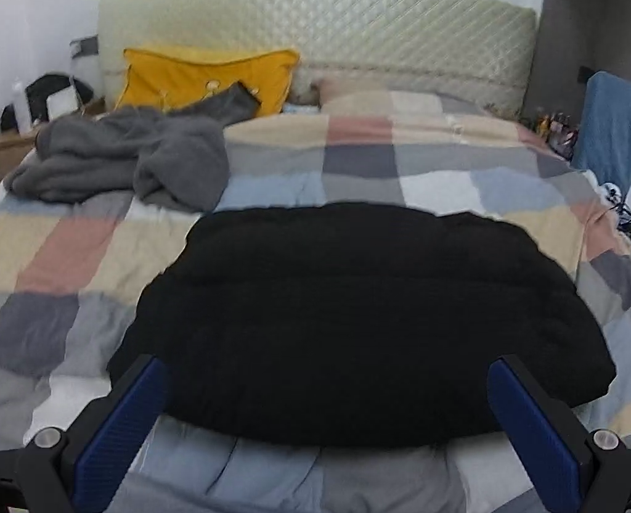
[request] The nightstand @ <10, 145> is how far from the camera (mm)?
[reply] around 1048 mm
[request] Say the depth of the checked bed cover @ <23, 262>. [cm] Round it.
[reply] around 56 cm
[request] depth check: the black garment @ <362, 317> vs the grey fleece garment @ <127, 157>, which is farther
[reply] the grey fleece garment
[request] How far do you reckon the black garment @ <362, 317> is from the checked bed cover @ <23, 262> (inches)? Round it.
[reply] around 25 in
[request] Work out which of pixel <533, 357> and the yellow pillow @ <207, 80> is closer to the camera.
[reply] pixel <533, 357>
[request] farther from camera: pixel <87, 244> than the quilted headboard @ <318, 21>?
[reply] no
